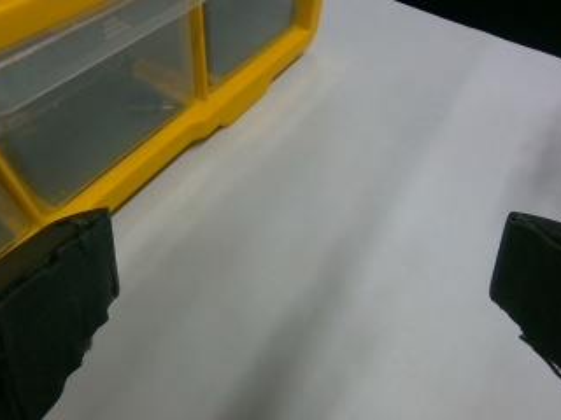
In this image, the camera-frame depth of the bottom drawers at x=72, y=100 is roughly one hundred fifty-four millimetres.
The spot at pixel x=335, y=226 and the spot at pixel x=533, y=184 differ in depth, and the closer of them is the spot at pixel x=335, y=226.
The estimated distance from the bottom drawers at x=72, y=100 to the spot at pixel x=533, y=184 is two hundred eighty-one millimetres.
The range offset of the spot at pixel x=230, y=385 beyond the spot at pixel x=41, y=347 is one hundred three millimetres.
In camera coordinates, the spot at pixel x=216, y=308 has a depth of one hundred eighty-five millimetres.
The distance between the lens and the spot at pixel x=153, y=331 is one hundred seventy-five millimetres.
